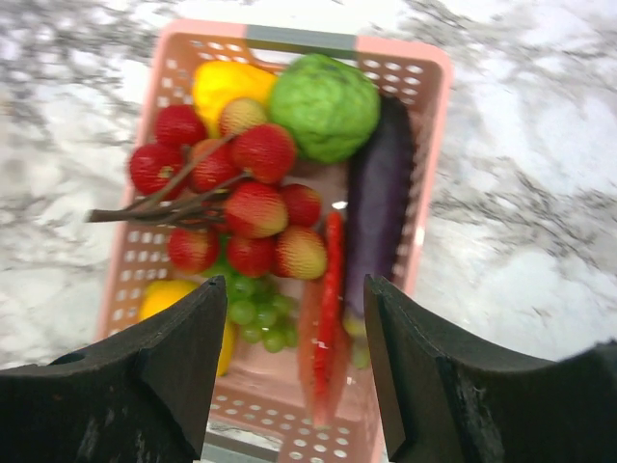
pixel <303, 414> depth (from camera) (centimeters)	31.1
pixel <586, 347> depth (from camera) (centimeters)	29.6
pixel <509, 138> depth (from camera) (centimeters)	31.3
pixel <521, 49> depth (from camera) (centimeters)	31.5
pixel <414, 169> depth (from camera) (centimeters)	29.1
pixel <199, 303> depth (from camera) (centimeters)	11.1
